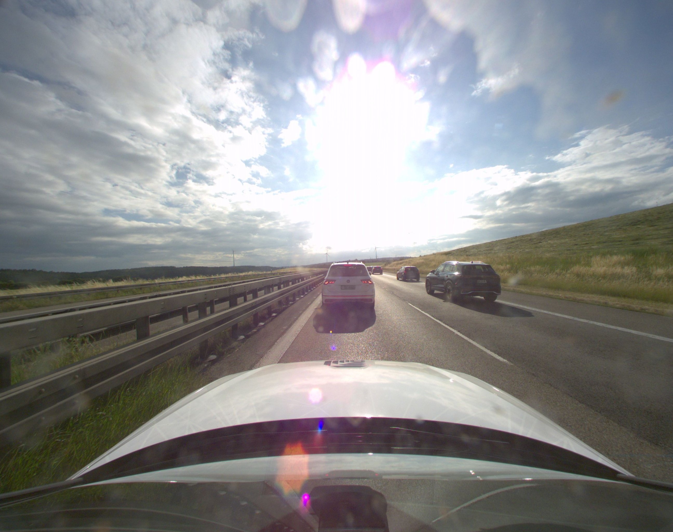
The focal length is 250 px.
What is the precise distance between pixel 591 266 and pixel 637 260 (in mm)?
2743

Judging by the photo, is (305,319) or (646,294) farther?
(646,294)

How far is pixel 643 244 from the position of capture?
26.6 m

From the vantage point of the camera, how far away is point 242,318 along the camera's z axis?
17.2 feet

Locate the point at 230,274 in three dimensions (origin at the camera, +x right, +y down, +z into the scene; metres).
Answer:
(-15.87, 1.37, 35.98)

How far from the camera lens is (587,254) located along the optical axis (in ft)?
86.8

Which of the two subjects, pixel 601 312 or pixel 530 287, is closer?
pixel 601 312

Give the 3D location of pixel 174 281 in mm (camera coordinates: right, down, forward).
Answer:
(-15955, 1570, 24099)

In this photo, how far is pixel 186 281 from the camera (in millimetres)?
25345

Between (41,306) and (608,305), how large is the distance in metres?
25.5

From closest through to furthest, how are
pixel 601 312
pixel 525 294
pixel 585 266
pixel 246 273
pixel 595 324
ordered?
pixel 595 324 < pixel 601 312 < pixel 525 294 < pixel 585 266 < pixel 246 273

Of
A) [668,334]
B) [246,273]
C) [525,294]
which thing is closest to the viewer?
[668,334]

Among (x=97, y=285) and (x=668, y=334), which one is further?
(x=97, y=285)

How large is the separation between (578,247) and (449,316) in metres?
40.5

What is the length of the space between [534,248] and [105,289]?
56913mm

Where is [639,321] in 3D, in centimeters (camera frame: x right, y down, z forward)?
(777, 145, 655)

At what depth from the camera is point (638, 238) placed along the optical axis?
29698 mm

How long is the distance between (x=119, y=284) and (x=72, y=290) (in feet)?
13.7

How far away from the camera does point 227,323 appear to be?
456cm

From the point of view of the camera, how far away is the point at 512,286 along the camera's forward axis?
663 inches

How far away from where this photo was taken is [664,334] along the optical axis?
533 cm

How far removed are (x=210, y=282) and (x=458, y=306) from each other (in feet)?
94.8

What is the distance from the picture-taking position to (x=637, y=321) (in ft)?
21.3
